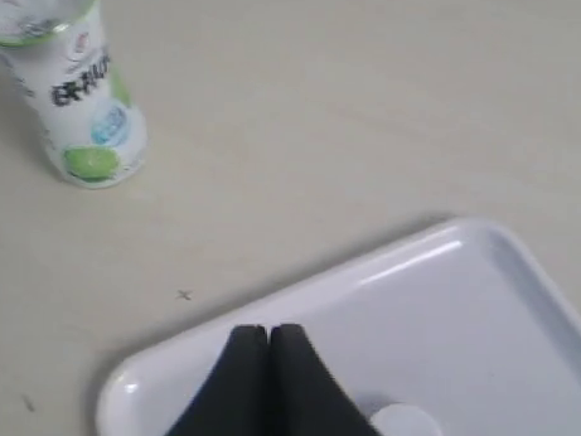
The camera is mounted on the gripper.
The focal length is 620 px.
The point at column 189, row 92 or the point at column 71, row 97, farther from camera?
Answer: the point at column 189, row 92
From where the camera sits, does the point at column 557, row 401 lie nearer than the point at column 412, row 126?
Answer: yes
Depth estimate for the point at column 241, row 129, please. Roughly is fine. Say it as you would aloud.
Answer: forty-six centimetres
Please tell me the depth of the point at column 219, row 74 as seen from the camera. Roughly is fine. Say it as you would aloud.
Answer: forty-nine centimetres
